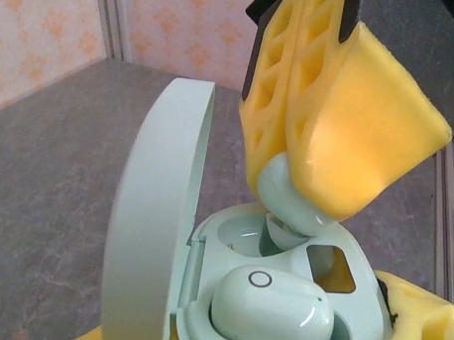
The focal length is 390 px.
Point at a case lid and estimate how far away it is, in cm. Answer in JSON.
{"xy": [158, 190], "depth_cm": 5.5}
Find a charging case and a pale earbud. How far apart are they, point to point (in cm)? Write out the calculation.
Charging case: pixel (165, 270), depth ≈ 5.3 cm
Pale earbud: pixel (266, 307), depth ≈ 6.1 cm
Gap in the image plane ≈ 1.6 cm
Depth gap = 6.1 − 5.3 = 0.8 cm
Total distance = √(gap in the image plane² + depth gap²) = √(1.6² + 0.8²) = 1.8 cm
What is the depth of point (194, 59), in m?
0.843
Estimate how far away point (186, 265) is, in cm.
7.7
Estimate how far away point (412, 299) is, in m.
0.074
